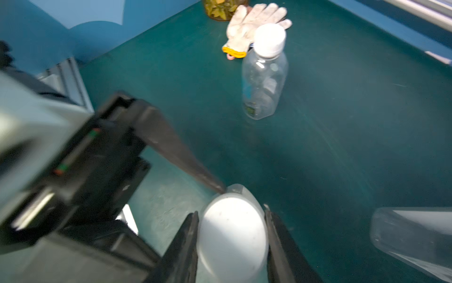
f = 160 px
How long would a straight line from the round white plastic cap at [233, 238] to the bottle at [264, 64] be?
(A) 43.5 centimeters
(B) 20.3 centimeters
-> B
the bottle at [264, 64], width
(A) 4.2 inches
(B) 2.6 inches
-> B
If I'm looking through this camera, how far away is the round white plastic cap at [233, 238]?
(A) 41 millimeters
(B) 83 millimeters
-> B
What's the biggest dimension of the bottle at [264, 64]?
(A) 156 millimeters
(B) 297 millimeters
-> A
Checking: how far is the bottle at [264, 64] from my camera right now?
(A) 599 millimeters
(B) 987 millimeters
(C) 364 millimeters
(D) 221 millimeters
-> D
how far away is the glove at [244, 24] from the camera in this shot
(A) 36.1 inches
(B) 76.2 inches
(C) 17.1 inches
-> C
